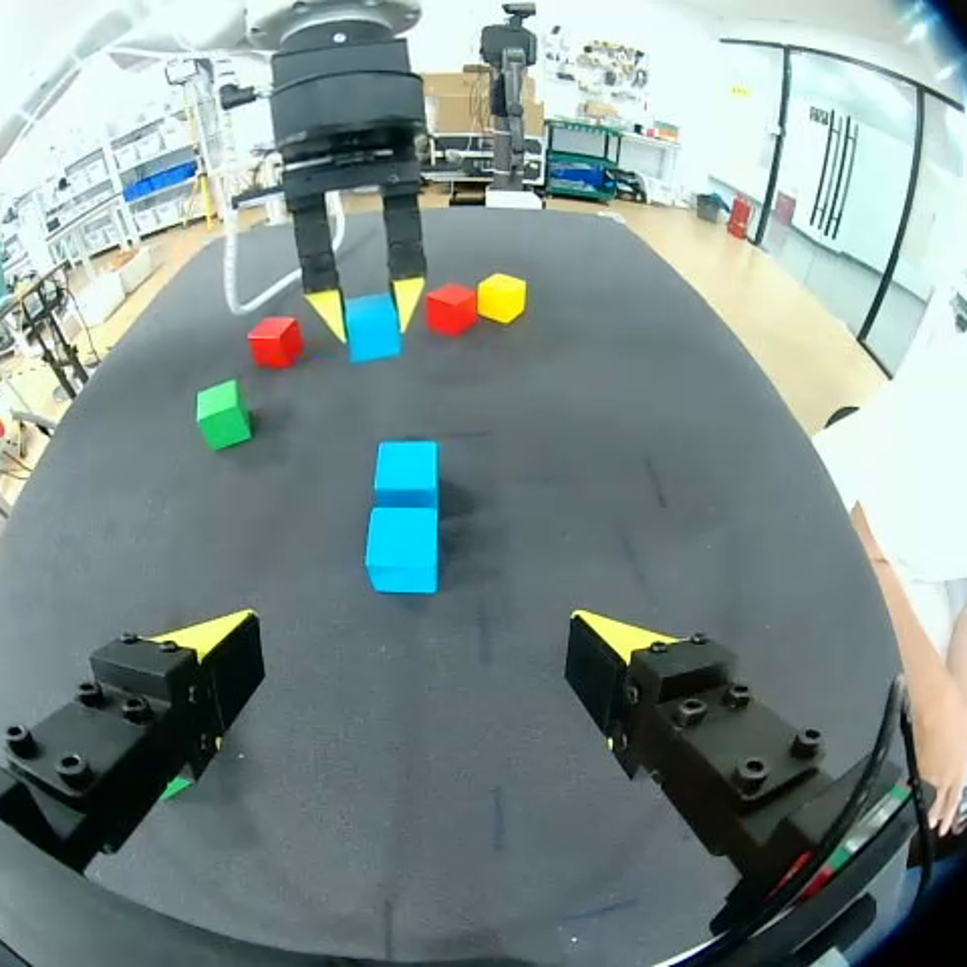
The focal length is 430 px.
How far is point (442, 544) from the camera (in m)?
0.213
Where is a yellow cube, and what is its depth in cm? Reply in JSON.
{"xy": [504, 293], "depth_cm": 32.7}
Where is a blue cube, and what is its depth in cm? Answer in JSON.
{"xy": [401, 559], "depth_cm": 17.6}
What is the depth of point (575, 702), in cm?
15.7
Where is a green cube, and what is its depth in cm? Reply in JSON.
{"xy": [222, 403], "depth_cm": 24.9}
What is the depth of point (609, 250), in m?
0.457
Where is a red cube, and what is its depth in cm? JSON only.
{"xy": [277, 341], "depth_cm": 29.7}
